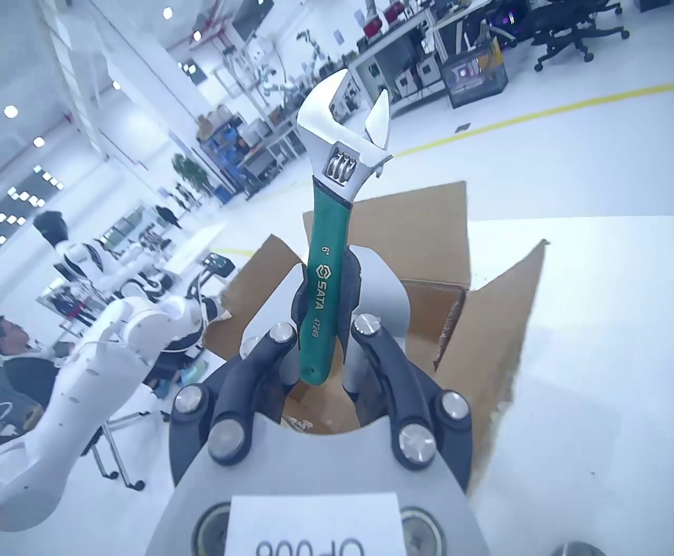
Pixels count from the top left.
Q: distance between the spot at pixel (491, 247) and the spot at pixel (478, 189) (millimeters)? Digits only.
1317

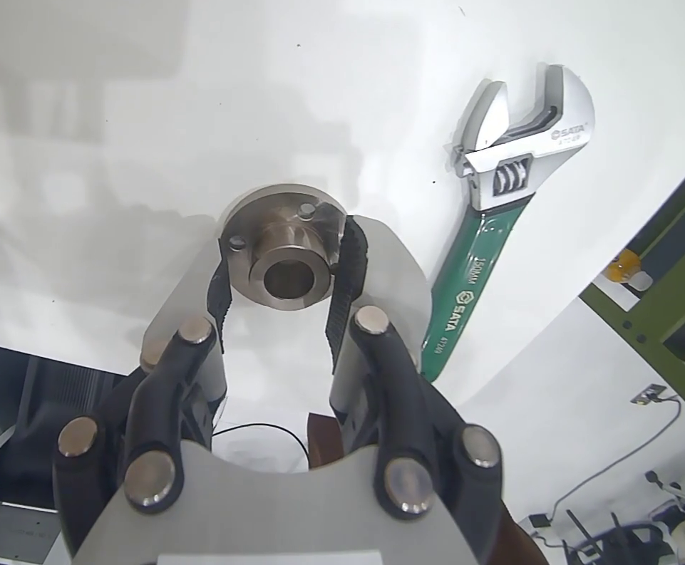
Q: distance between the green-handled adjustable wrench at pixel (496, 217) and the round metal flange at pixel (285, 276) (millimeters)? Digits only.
87

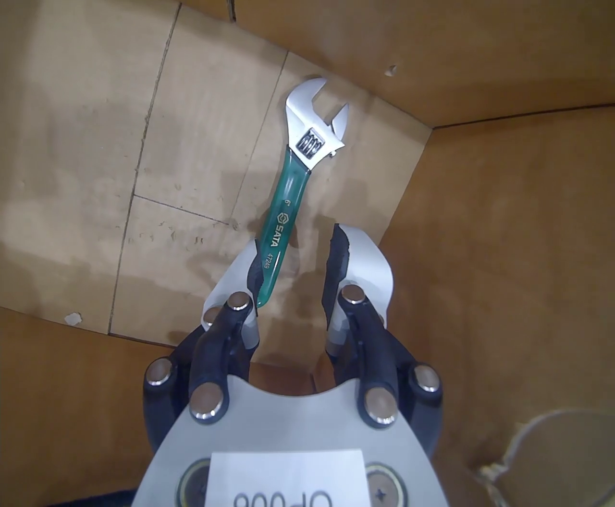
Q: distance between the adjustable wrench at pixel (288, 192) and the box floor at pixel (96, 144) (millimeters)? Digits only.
116

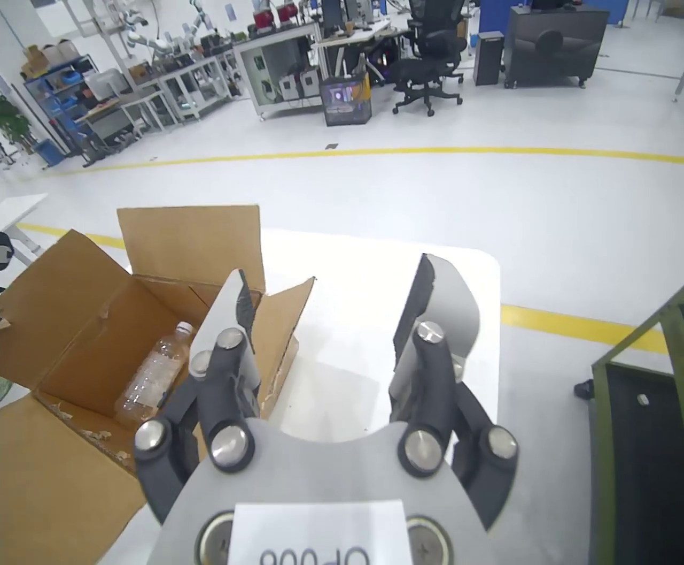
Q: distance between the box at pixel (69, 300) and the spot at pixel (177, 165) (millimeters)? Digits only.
3370

